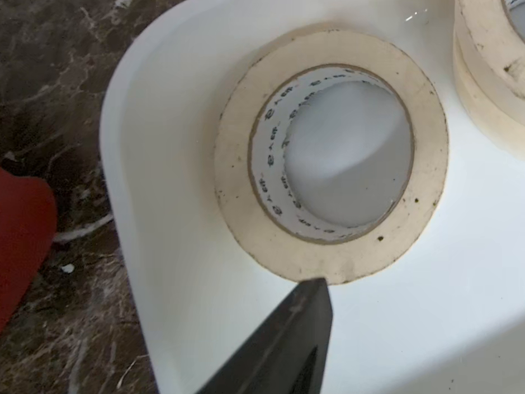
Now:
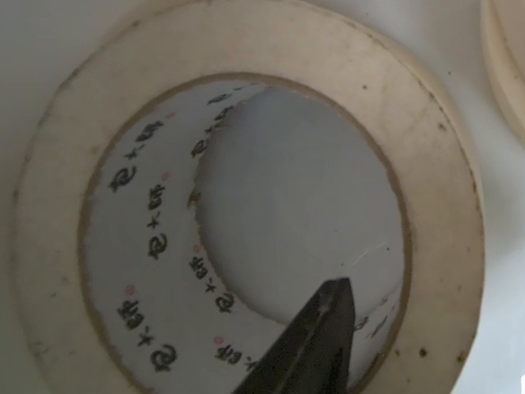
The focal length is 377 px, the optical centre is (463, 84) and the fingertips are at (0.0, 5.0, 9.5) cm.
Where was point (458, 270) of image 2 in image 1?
[436, 160]
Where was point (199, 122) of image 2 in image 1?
[299, 97]
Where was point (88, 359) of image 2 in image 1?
[245, 200]
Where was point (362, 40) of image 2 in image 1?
[397, 52]
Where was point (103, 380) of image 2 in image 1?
[253, 209]
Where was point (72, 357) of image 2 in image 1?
[237, 199]
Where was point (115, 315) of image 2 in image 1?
[258, 182]
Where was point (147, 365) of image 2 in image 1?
[271, 209]
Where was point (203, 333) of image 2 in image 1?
[291, 210]
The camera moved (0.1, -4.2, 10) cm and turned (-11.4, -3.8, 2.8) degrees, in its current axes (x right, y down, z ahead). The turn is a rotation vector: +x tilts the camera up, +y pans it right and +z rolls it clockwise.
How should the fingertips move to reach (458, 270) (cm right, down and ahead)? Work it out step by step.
Match in image 1: (436, 160)
Lens distortion: small
Without the rotation = (436, 160) rotated by (11.4, 3.8, -2.8) degrees = (463, 84)
Shift in y = 84 - 270 = -186 px
Pixels from centre = 84 - 84 = 0 px
Depth = (focal length × move down - pixels from centre × move ahead) / shift = (377 × (-4.2) - 0 × 10) / (-186) = (-1583.4 - 0) / (-186) = -1583.4 / (-186) = 8.5 cm
Right of the camera ≈ -0.1 cm
Down from the camera ≈ 3.9 cm
Offset = (right, down, depth) - fingertips = (-0.1, 3.9, 8.5) - (0.0, 5.0, 9.5) = (-0.1, -1.1, -1.0) cm
Between the fingers? maybe
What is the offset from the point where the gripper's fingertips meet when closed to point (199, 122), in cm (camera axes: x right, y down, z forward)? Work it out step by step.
Match in image 1: (299, 97)
Lens distortion: small
Without the rotation = (299, 97) rotated by (11.4, 3.8, -2.8) degrees = (325, 29)
Shift in x = 325 - 199 = 126 px
Pixels from centre = 325 - 463 = -138 px
Depth = (focal length × move right - pixels from centre × move ahead) / shift = (377 × 0.1 - (-138) × 10) / 126 = (37.7 - (-1380)) / 126 = 1417.7 / 126 = 11.3 cm
Right of the camera = (x - centre x) × depth / focal length = (199 - 463) × 11.3 / 377 = -7.9 cm
Down from the camera = (y - centre y) × depth / focal length = (122 - 84) × 11.3 / 377 = 1.1 cm
Offset = (right, down, depth) - fingertips = (-7.9, 1.1, 11.3) - (0.0, 5.0, 9.5) = (-7.9, -3.9, 1.8) cm
Between the fingers? no
